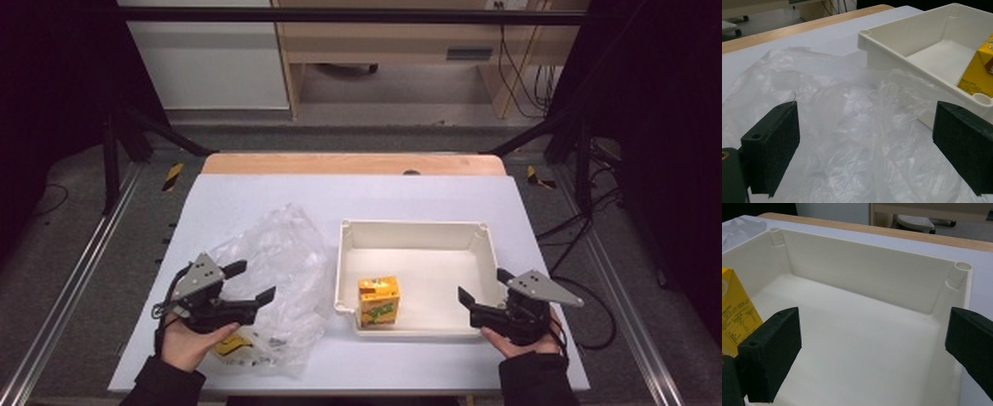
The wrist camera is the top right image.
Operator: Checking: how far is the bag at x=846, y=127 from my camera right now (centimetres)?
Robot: Roughly 23.9 centimetres from the viewpoint.
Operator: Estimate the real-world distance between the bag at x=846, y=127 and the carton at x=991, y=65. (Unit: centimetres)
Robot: 17.4 centimetres
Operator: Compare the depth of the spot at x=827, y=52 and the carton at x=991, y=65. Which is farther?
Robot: The spot at x=827, y=52, it's more distant.
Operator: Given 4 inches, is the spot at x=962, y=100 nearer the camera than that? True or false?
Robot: False
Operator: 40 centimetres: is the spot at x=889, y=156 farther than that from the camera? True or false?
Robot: False
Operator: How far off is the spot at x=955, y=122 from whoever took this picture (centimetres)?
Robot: 8.4 centimetres from the camera.
